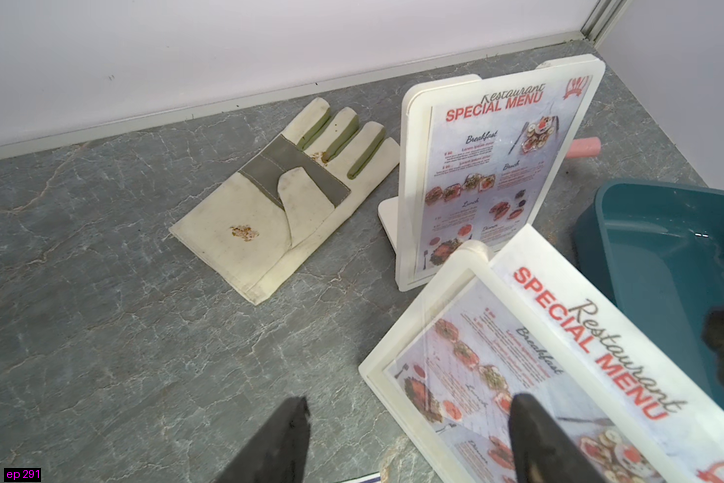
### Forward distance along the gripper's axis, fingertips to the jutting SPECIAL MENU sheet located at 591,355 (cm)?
3.9cm

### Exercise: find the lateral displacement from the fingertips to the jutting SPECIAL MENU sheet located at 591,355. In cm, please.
7.9cm to the right

